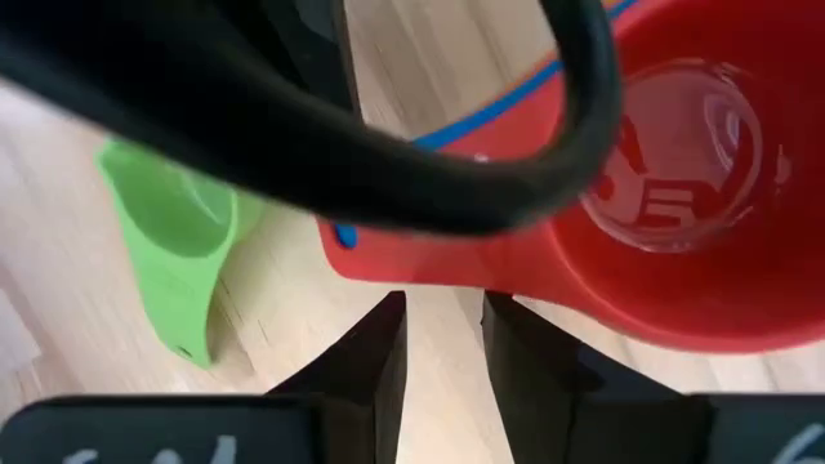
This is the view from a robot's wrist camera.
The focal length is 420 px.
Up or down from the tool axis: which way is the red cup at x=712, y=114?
up
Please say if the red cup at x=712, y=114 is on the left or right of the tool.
right
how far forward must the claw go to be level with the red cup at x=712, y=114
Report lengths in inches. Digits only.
1.2
